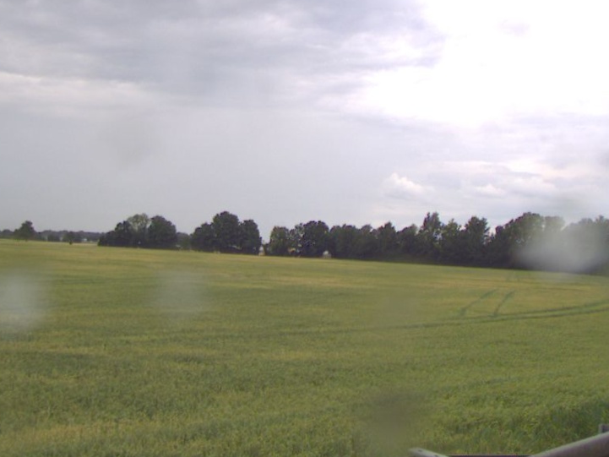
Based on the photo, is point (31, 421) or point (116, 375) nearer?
point (31, 421)

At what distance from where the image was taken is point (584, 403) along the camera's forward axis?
13.3 m

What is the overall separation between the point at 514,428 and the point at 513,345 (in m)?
14.9

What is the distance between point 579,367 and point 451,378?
4.80 m

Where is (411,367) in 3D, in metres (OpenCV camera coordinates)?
(2.49, 3.15, 19.88)

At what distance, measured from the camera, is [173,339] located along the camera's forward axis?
2321 centimetres

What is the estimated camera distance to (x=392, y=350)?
76.3 feet

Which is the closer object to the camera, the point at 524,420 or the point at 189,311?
the point at 524,420

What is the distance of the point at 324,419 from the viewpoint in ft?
39.1

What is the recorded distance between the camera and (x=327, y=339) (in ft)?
85.7

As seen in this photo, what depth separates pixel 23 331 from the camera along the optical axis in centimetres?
2233

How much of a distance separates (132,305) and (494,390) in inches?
912

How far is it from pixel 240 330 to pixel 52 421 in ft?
50.4

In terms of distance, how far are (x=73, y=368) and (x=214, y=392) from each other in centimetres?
311

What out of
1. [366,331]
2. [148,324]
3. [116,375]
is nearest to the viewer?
[116,375]

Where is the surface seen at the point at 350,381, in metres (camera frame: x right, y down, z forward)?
(0.91, 3.00, 17.08)

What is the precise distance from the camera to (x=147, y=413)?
12535mm

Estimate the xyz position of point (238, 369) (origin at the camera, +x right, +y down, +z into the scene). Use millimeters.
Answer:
(-1409, 2873, 17550)

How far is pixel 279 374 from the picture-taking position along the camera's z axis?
17.2 metres

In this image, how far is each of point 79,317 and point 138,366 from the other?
508 inches

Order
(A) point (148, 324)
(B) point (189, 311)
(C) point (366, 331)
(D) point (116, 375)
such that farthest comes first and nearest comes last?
(B) point (189, 311)
(C) point (366, 331)
(A) point (148, 324)
(D) point (116, 375)

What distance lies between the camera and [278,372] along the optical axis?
1745 cm
